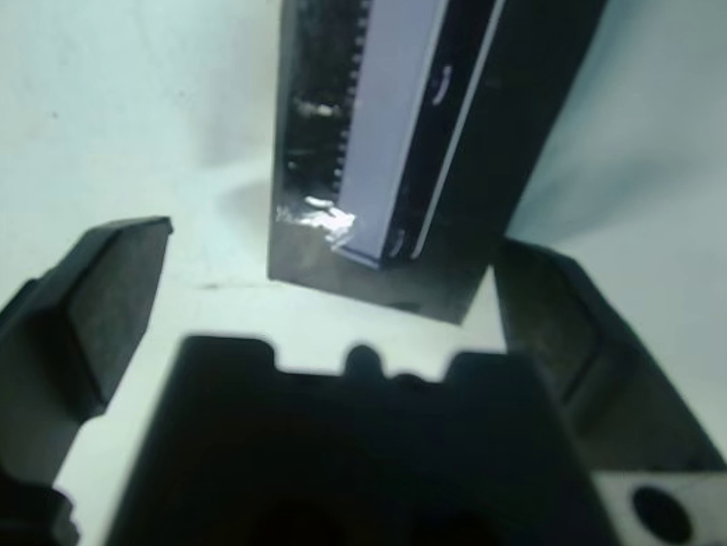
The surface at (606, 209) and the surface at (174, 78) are 0.118 m apart.
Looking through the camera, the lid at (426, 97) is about 0.084 m away.
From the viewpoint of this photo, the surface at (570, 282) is 0.088 m away.
